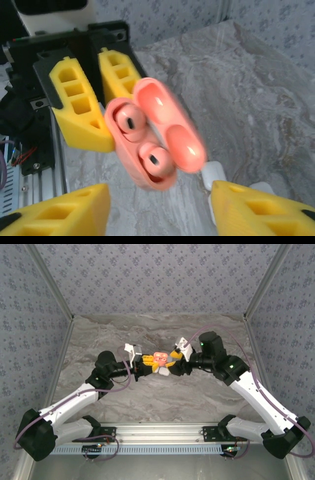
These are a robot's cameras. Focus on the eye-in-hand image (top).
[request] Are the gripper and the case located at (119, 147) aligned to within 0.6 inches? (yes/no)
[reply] No.
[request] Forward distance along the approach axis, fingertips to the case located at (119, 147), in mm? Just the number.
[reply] 26
